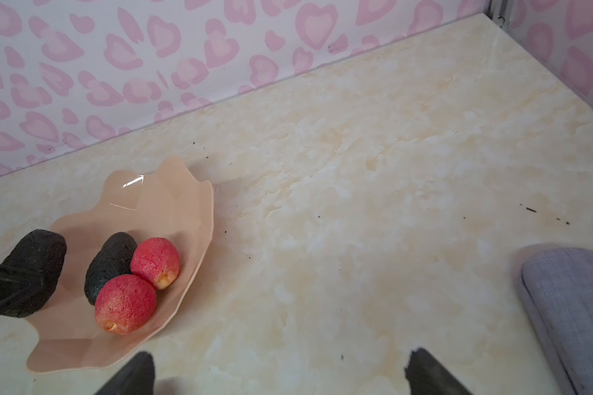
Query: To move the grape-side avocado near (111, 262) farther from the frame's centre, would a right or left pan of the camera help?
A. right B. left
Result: A.
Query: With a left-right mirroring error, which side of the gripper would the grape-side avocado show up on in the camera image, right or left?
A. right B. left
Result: A.
